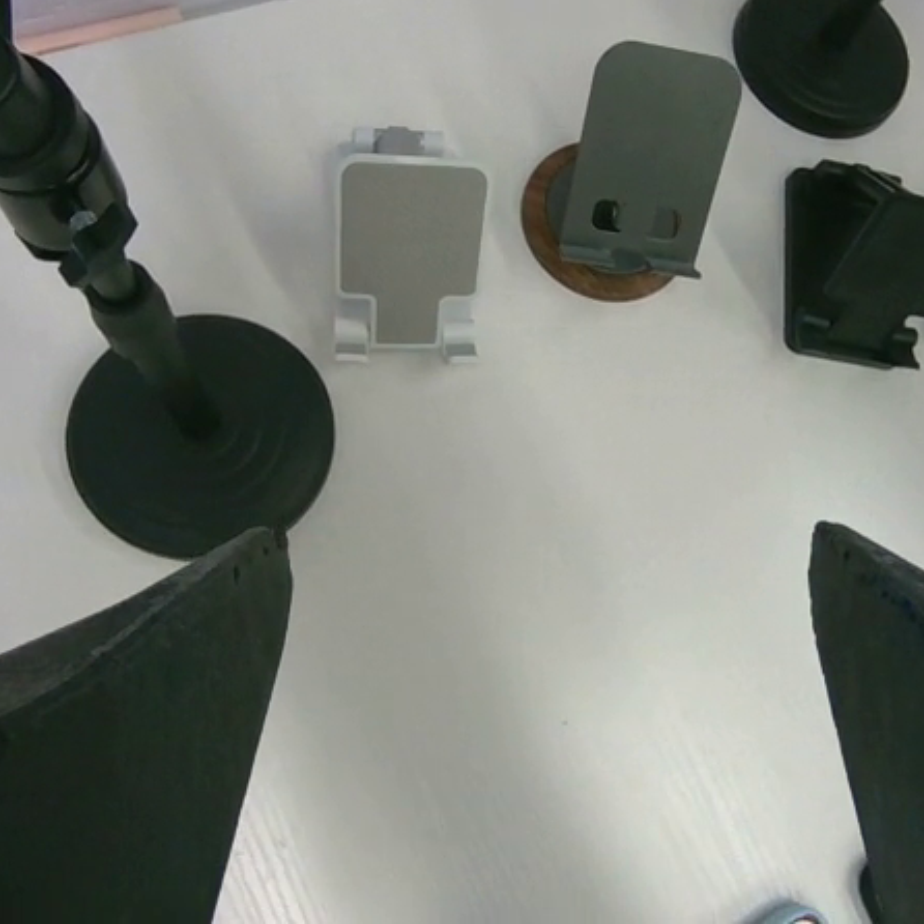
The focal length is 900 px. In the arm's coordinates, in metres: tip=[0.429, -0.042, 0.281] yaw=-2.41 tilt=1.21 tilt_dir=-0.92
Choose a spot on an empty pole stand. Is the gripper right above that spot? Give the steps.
Empty pole stand: pixel (199, 438)
Spot straight below the gripper: (433, 656)
Offset right in the image ≈ -0.104 m
Offset up in the image ≈ 0.088 m
Image right, in the arm's axes = (cos(yaw), sin(yaw)) = (cos(-2.41), sin(-2.41)) = (-0.744, -0.668)
Image up, in the arm's axes = (-sin(yaw), cos(yaw)) = (0.668, -0.744)
Move = offset right * image right + offset up * image up = -0.104 * (-0.744, -0.668) + 0.088 * (0.668, -0.744) = (0.136, 0.004) m
Target = tip + move = (0.429, -0.042) + (0.136, 0.004) = (0.565, -0.038) m
Length of the move = sqrt(0.136^2 + 0.004^2) = 0.136 m
Lined up (within 0.02 m)? 0.136 >= 0.02, so no
